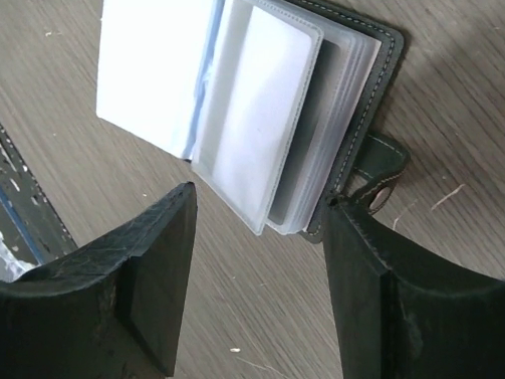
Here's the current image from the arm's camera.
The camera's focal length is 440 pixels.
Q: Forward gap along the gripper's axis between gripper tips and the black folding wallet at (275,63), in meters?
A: 0.049
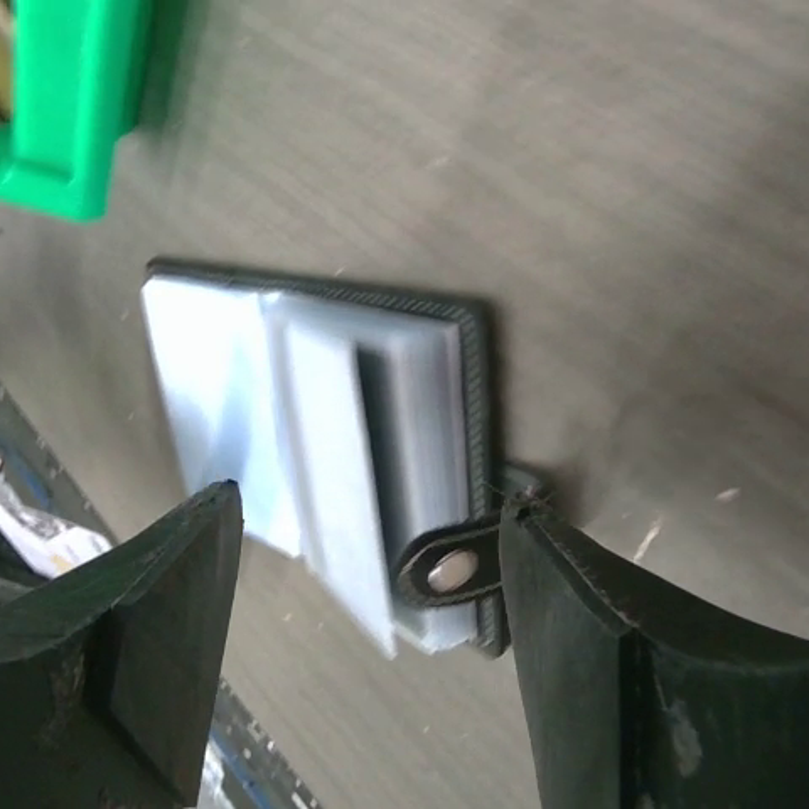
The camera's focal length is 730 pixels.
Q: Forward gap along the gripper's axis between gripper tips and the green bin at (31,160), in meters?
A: 0.116
